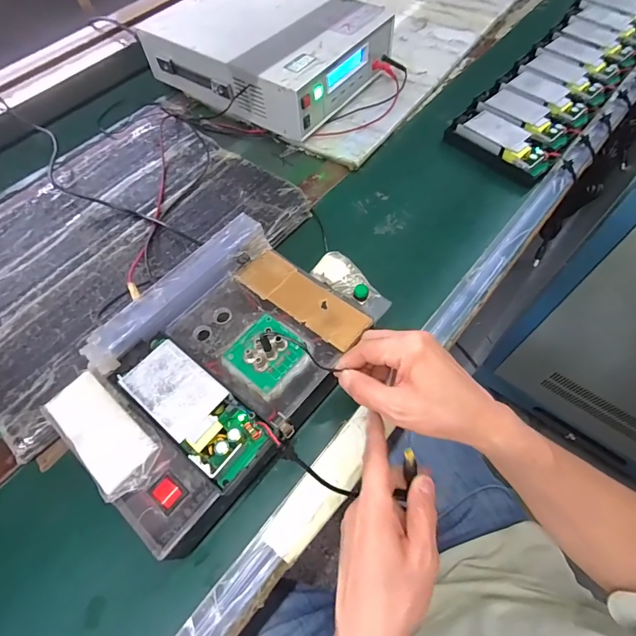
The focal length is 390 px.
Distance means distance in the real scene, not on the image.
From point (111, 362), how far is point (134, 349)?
0.024 m

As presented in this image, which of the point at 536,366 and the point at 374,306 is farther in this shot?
the point at 536,366

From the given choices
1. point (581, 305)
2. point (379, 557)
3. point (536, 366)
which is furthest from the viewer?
point (536, 366)

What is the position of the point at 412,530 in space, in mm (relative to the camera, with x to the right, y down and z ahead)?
(77, 174, 318)

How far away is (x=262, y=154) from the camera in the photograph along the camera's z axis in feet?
2.255

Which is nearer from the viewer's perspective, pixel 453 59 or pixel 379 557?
pixel 379 557

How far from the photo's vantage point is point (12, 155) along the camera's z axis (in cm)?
69.5

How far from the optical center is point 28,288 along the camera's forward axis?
0.537 m

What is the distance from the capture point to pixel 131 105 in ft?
2.552

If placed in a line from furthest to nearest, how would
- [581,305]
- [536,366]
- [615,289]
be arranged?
[536,366] > [581,305] > [615,289]

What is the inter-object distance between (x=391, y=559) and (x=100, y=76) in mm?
924

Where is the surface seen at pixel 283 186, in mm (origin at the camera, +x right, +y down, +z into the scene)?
(-53, -205, 603)

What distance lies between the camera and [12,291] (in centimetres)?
53.8

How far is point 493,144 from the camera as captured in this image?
0.629 meters

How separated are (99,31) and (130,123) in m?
0.267

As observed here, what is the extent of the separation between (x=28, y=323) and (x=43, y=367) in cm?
7.6

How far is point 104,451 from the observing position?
0.368 m

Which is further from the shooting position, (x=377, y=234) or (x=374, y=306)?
(x=377, y=234)

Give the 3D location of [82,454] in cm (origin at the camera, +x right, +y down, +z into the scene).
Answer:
(-22.3, 12.9, 36.7)

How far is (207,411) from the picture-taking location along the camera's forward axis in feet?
1.149

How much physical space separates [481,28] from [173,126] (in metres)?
0.685

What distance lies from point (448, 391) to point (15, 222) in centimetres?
67.5

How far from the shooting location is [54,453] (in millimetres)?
449
